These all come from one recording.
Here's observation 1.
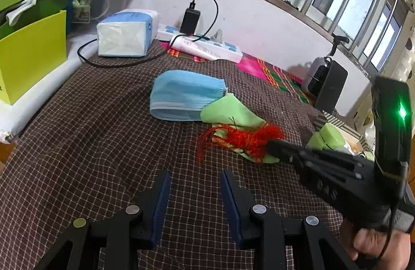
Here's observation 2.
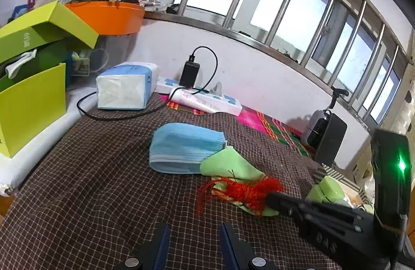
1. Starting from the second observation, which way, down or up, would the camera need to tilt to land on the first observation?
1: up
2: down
2: down
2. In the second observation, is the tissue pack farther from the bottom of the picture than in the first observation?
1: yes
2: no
2: no
